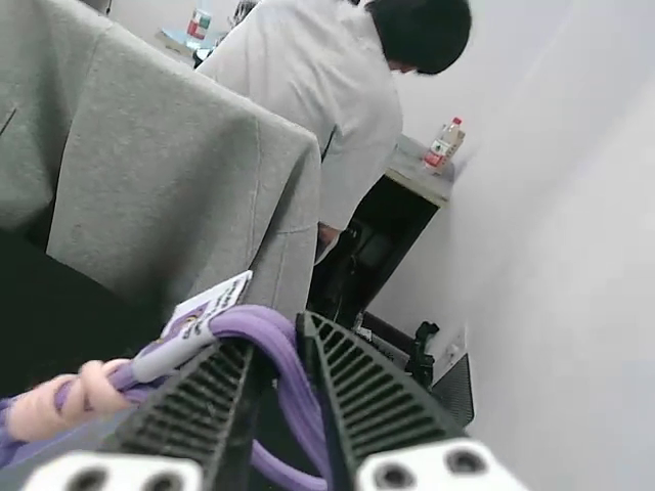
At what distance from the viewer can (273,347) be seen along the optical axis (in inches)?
4.44

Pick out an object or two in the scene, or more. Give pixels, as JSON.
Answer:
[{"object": "strap", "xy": [257, 331]}]

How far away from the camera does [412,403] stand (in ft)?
0.300

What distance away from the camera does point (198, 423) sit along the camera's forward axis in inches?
3.42
